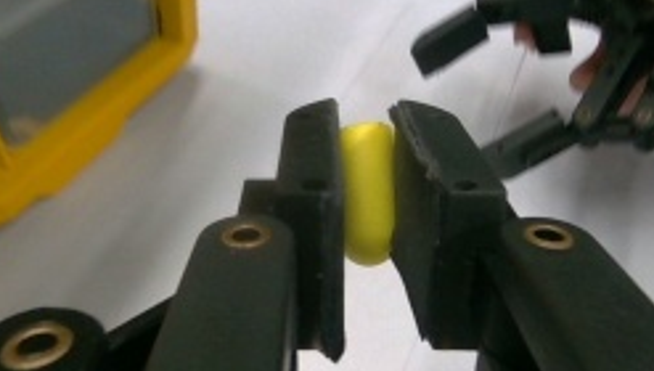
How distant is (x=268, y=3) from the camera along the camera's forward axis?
1.368 ft

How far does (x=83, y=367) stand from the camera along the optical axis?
57 millimetres

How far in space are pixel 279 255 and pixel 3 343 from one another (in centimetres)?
3.1

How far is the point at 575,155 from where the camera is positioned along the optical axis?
1.141 feet

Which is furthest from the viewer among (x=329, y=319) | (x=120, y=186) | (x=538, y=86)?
(x=538, y=86)

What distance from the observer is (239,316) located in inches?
2.42

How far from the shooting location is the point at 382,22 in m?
0.421

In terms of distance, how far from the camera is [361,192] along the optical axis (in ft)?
0.312

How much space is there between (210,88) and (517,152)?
18.6cm

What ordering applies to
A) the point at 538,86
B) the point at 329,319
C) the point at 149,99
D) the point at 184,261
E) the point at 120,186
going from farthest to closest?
the point at 538,86 > the point at 149,99 > the point at 120,186 > the point at 184,261 > the point at 329,319

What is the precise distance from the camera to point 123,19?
0.968 ft

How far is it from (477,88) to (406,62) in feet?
0.167

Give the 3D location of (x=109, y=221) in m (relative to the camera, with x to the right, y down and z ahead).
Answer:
(-0.103, 0.017, 0.272)

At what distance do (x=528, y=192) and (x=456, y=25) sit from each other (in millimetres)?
100

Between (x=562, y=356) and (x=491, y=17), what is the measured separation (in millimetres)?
270

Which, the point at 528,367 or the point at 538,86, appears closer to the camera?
the point at 528,367

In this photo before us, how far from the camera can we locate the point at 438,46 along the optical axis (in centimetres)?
30.3

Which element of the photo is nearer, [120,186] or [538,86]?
[120,186]

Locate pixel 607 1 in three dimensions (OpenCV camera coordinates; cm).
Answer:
(12.8, -8.4, 26.4)

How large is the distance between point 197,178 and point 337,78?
12.2 centimetres

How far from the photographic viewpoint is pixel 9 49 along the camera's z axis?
0.232 meters

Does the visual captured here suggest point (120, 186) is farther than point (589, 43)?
No

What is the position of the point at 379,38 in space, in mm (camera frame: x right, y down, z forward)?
(37, -103, 406)
